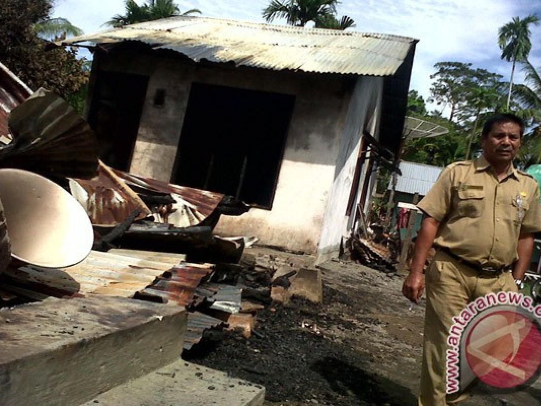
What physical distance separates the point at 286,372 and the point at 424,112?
132 ft

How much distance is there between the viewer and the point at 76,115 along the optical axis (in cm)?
314

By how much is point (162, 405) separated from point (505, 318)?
82.4 inches

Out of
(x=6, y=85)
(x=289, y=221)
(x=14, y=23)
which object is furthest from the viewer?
(x=14, y=23)

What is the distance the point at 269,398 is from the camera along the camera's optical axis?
3.31 meters

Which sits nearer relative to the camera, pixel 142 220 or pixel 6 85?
pixel 6 85

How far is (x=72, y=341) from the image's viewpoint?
192cm

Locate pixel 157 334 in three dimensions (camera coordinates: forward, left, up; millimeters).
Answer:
(2479, 546, -633)

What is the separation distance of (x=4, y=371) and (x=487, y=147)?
2.80 metres

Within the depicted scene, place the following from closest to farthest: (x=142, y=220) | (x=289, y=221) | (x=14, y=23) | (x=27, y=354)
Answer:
(x=27, y=354)
(x=142, y=220)
(x=289, y=221)
(x=14, y=23)

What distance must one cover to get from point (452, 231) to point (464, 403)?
146 centimetres

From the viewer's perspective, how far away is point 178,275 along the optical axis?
12.5ft

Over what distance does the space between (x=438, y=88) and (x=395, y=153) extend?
3680 cm

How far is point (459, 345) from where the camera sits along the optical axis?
3.06 m

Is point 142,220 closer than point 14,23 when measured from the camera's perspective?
Yes

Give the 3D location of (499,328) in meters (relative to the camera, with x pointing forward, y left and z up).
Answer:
(3.11, -1.37, -0.75)

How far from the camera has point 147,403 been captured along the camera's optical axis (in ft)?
6.99

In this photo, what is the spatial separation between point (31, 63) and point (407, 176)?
23370 millimetres

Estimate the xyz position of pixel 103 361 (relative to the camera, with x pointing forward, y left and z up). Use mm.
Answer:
(2097, 683, -647)

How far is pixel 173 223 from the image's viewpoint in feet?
17.8

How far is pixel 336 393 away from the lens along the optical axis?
3.64 metres

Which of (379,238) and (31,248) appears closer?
(31,248)

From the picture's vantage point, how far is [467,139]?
3184cm
